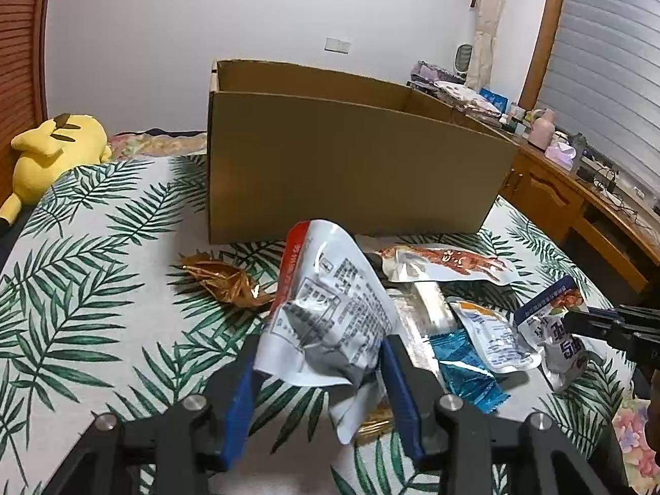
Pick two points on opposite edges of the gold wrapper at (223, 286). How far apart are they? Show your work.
Actual size ≈ 2.6 cm
Edges: (217, 301), (233, 265)
Size in the image = √((233 - 217)² + (301 - 265)²) = 39 px
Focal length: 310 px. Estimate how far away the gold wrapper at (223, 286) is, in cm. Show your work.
Distance = focal length · actual size / size in the image = 310 · 2.6 / 39 = 20.7 cm
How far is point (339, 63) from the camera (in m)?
1.801
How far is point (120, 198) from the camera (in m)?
0.271
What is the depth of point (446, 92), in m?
1.631
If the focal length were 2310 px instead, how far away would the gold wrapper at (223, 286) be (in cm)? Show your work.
Distance = focal length · actual size / size in the image = 2310 · 2.6 / 39 = 154.0 cm
